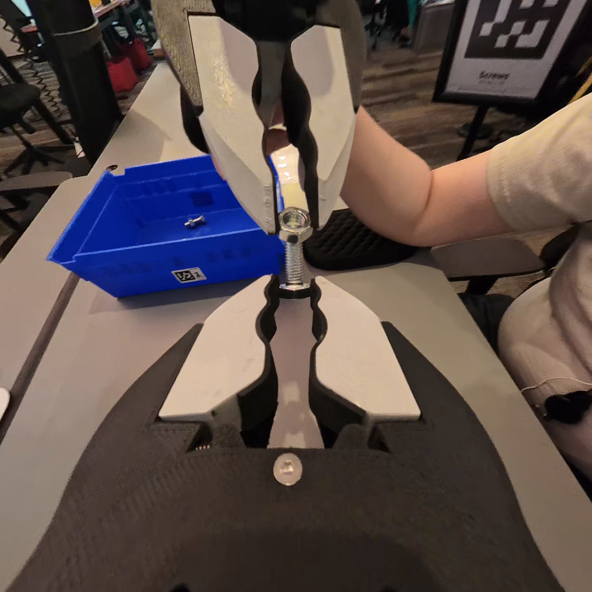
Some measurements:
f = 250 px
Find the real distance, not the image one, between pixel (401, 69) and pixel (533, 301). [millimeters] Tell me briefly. Measured point to point, pixel (401, 69) and pixel (533, 301) are 3700 millimeters apart.
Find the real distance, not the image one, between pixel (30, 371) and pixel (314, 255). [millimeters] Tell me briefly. Measured point to point, pixel (30, 371) and pixel (314, 255) are 420 millimeters apart.
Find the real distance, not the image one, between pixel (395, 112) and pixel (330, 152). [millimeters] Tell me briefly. Measured point to point, pixel (395, 112) and pixel (330, 152) are 2826 millimeters apart.
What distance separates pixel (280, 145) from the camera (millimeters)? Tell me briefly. Relative to the camera, pixel (280, 145) sits at a depth of 177 millimeters.
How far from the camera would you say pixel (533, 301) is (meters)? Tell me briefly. The camera is separated from pixel (533, 301) by 0.371 meters.
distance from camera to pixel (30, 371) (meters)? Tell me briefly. From the viewpoint of this photo, pixel (30, 371) is 0.333 meters away.
